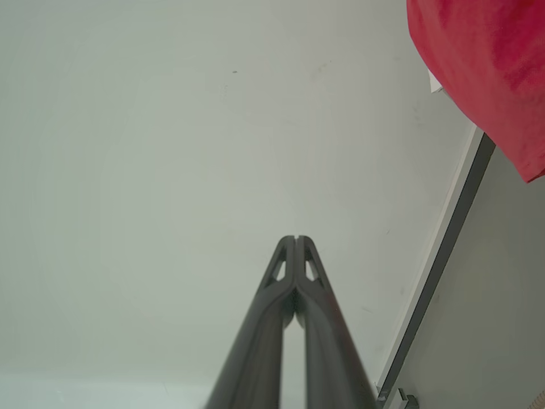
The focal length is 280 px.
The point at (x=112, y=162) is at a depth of 65 cm.
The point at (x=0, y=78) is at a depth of 58 cm.
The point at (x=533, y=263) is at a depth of 47 cm.
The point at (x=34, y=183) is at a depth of 67 cm.
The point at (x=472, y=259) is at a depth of 64 cm.
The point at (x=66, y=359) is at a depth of 93 cm.
